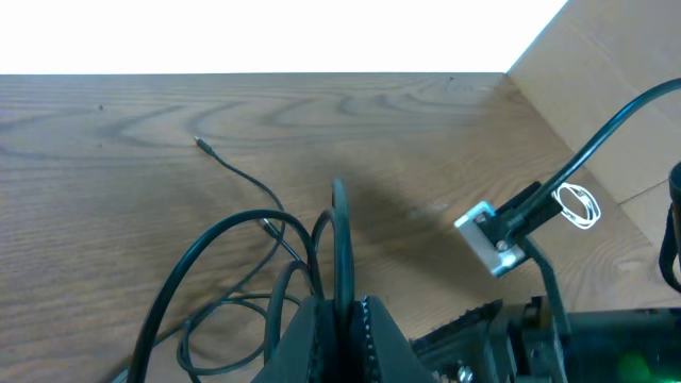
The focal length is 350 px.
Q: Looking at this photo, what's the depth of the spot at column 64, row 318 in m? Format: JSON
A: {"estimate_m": 0.297}
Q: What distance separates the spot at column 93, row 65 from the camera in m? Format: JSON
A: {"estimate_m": 0.441}
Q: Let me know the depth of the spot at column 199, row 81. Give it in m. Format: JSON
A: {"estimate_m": 0.504}
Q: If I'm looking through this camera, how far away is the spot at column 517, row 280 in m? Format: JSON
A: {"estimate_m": 0.516}
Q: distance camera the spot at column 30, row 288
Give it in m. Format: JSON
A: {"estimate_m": 0.299}
